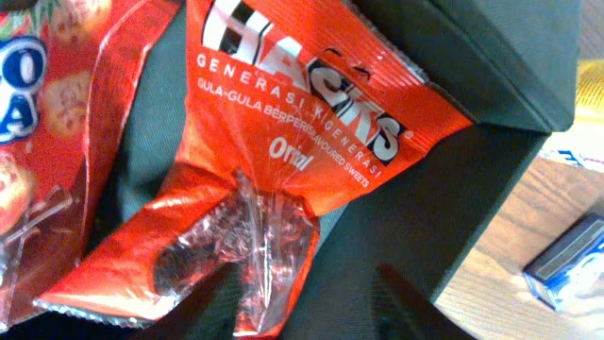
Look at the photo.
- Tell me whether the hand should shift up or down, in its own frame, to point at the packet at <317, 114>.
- up
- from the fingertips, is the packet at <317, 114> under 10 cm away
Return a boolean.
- true
